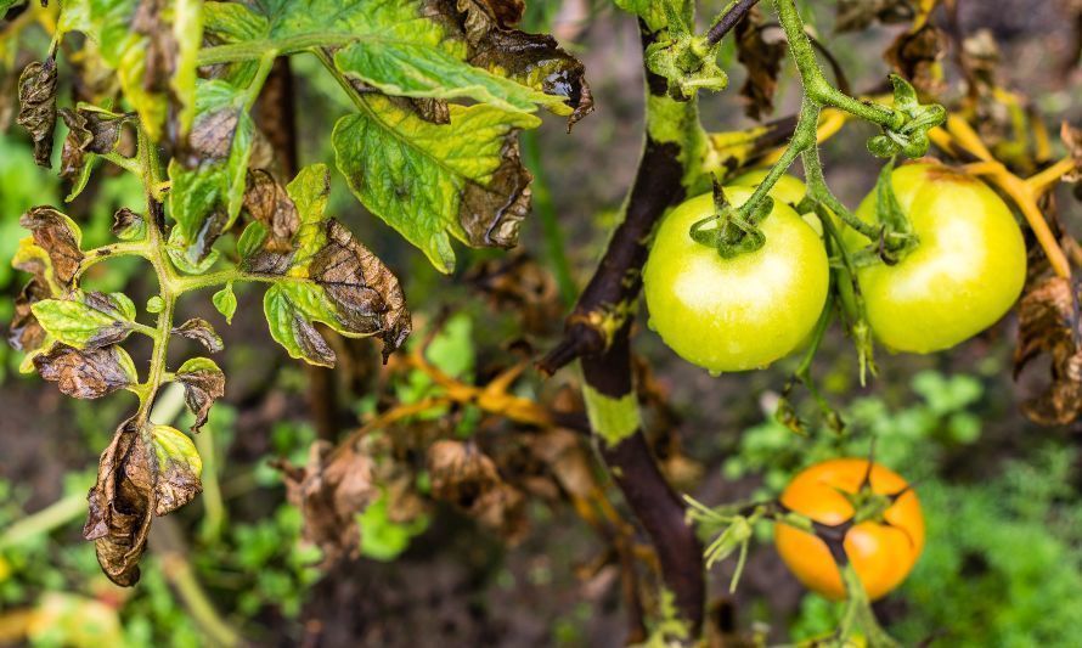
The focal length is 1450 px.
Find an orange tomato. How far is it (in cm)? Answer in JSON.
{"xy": [861, 540], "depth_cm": 62.2}
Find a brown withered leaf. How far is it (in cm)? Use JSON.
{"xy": [123, 503], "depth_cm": 43.4}
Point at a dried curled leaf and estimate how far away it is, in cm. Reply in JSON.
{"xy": [323, 279], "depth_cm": 43.4}
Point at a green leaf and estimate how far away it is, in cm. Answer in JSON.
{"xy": [437, 174], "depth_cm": 43.9}
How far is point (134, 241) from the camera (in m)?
0.43
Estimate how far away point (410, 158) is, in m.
0.44
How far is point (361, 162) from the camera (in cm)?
44.1
